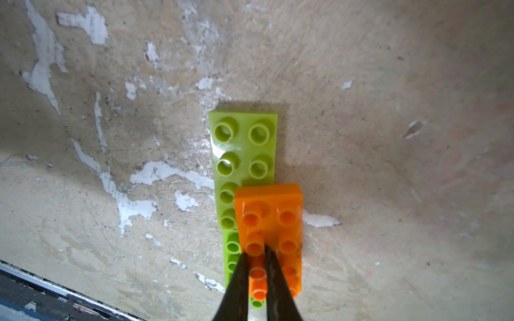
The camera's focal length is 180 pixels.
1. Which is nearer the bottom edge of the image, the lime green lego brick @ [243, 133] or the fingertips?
The fingertips are closer to the bottom edge than the lime green lego brick @ [243, 133].
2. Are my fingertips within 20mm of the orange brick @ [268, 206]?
no
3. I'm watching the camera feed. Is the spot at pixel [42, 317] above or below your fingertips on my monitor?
In the camera image, the spot at pixel [42, 317] is below the fingertips.
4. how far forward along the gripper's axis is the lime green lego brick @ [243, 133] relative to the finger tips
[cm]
Still 1.7cm.
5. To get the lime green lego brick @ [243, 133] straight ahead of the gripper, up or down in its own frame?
It's up.
